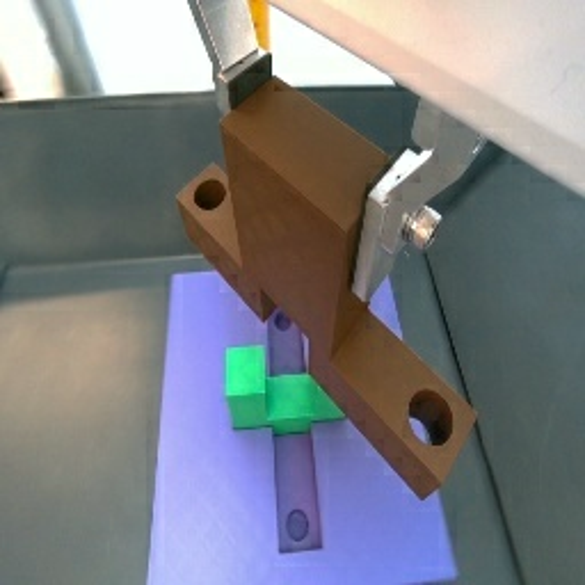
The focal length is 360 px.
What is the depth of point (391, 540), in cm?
27.2
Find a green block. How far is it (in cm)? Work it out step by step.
Position in the image: (245, 366)
Opposite edges: (227, 387), (263, 387)
Apparent span = 263 - 227 = 36 px
True span ~ 2.7 cm
Depth = focal length * true span / apparent span = 360 * 2.7 / 36 = 27.0 cm
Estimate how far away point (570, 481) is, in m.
0.295
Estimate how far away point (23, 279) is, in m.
0.429
